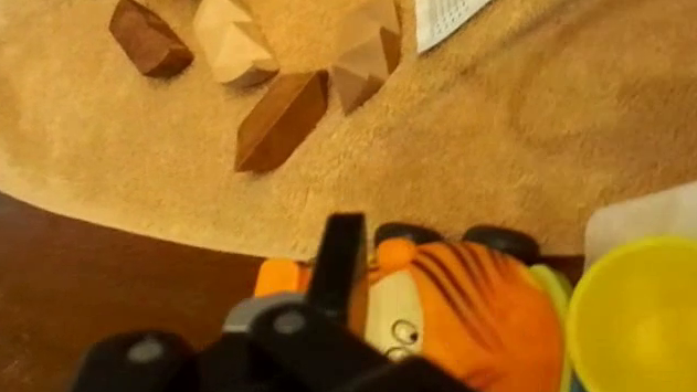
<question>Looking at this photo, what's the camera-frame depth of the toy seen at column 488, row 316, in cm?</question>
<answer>26.2 centimetres</answer>
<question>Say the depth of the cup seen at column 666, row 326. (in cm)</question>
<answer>24.4 centimetres</answer>
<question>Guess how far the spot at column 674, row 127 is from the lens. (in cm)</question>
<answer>28.5 centimetres</answer>
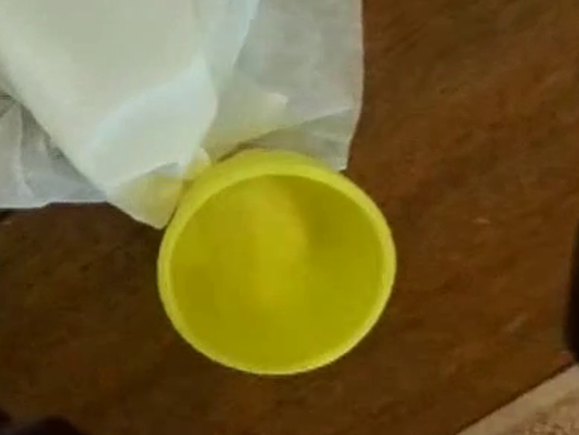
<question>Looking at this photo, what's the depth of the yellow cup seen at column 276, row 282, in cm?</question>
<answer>30.7 centimetres</answer>
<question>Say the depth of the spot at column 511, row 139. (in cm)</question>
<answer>32.1 centimetres</answer>
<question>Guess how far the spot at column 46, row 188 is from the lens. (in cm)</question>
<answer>29.3 centimetres</answer>
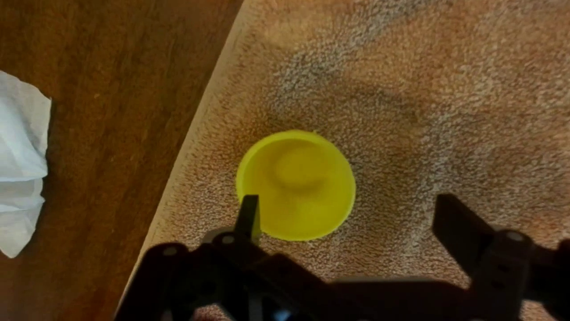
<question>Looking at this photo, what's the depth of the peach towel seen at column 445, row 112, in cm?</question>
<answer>17.9 centimetres</answer>
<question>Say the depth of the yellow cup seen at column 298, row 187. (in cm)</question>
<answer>19.4 centimetres</answer>
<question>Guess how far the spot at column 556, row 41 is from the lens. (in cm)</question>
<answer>16.3 centimetres</answer>
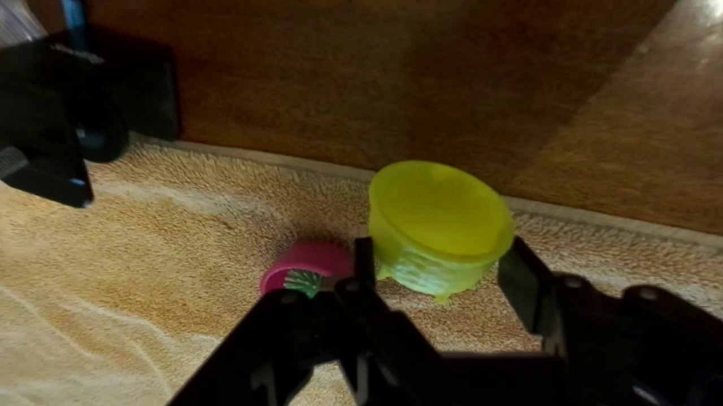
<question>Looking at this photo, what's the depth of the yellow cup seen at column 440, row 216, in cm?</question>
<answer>15.2 centimetres</answer>
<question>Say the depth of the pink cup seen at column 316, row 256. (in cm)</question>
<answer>23.8 centimetres</answer>
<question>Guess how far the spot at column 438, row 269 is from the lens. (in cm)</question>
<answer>14.2 centimetres</answer>
